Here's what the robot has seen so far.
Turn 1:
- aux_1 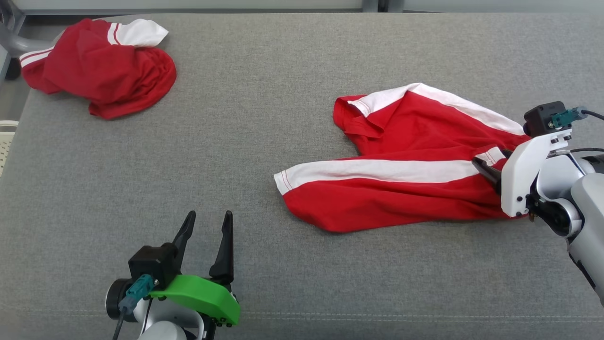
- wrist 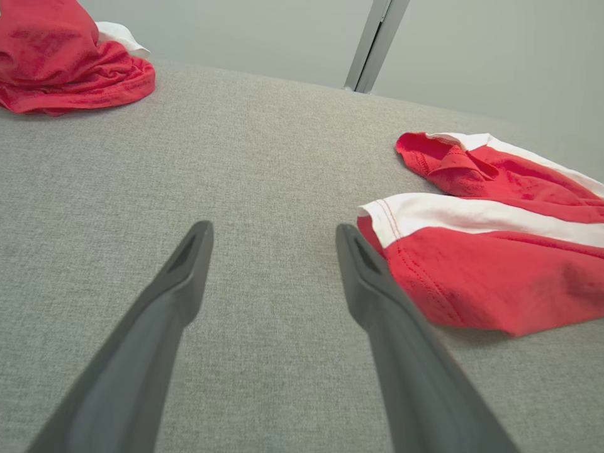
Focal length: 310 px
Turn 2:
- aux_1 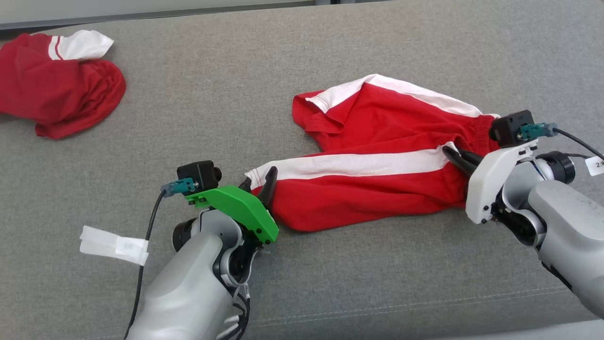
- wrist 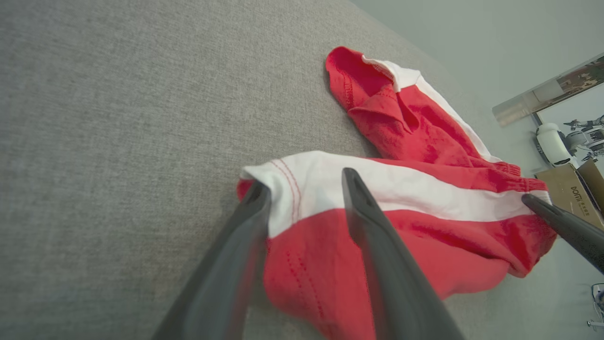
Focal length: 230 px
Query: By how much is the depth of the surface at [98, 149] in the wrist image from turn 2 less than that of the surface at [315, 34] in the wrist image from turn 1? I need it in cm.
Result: 59.5 cm
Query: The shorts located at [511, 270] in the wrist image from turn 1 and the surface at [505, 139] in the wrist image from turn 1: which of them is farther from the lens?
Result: the surface at [505, 139] in the wrist image from turn 1
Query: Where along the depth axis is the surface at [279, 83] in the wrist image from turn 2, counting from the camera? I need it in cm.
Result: roughly 16.2 cm
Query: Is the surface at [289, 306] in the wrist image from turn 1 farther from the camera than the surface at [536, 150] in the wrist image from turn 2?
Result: no
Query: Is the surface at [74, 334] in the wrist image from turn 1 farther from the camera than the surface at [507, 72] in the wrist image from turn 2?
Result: no
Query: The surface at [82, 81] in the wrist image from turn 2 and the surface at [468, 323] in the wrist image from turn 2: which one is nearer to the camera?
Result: the surface at [82, 81] in the wrist image from turn 2
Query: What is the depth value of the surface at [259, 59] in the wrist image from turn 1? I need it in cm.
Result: roughly 71.5 cm
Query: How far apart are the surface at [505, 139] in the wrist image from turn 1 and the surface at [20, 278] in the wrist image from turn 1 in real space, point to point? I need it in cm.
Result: roughly 55.0 cm
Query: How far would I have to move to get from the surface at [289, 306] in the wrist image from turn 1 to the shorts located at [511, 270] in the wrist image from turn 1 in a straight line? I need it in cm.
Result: roughly 13.4 cm
